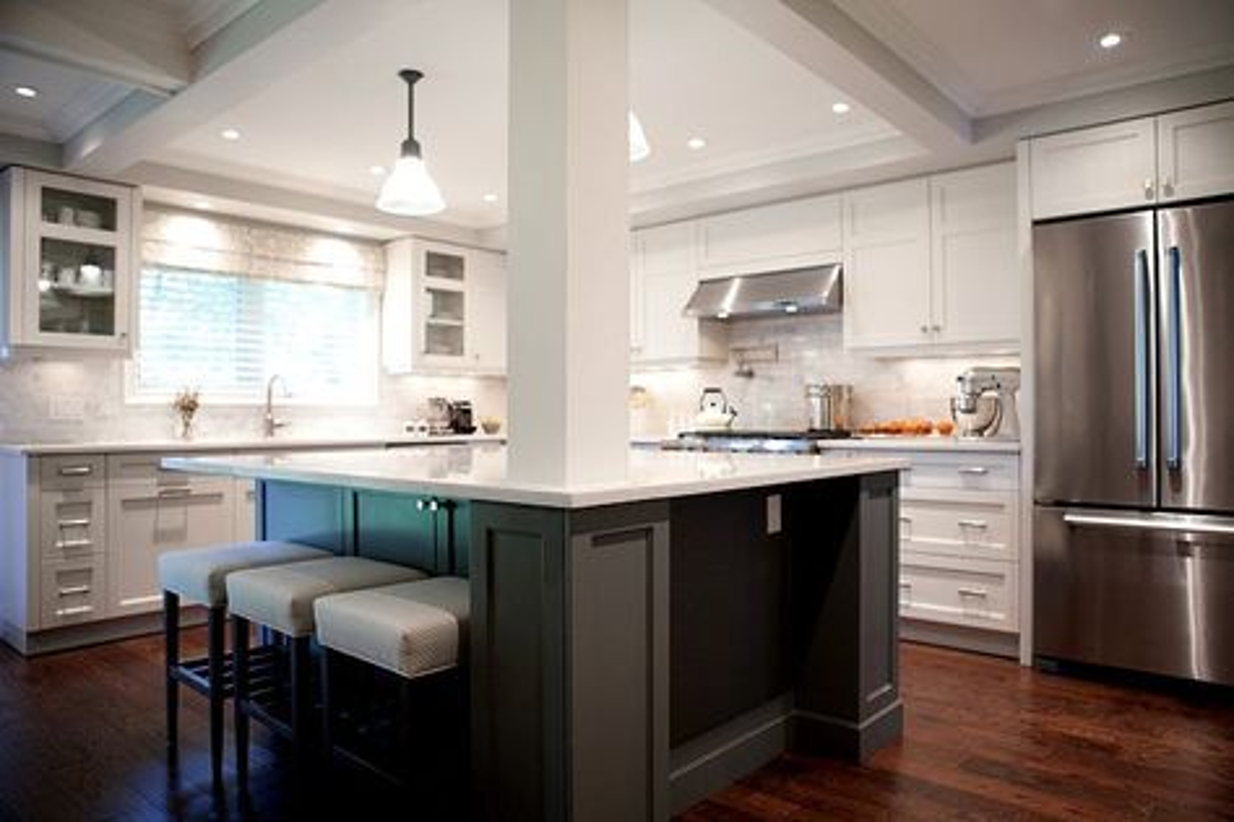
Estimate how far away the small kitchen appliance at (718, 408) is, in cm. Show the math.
Opposite edges: (715, 387), (715, 429)
True size ≈ 29.0 cm
Size in the image = 429 - 387 = 42 px
Focal length ≈ 810 px
Distance = focal length · true size / size in the image = 810 · 29.0 / 42 = 559.3 cm
